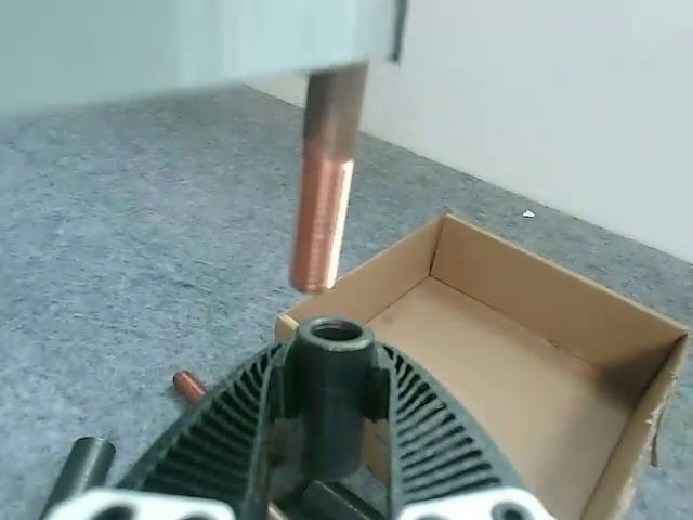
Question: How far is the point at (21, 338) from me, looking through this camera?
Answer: Around 27.4 centimetres.

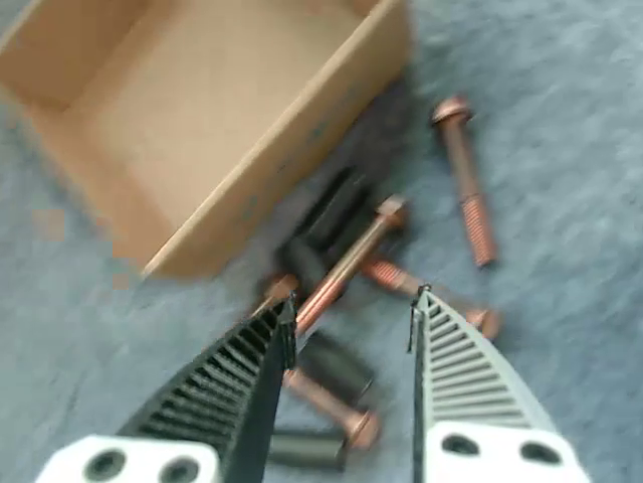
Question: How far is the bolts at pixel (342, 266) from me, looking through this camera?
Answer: Around 20.4 centimetres.

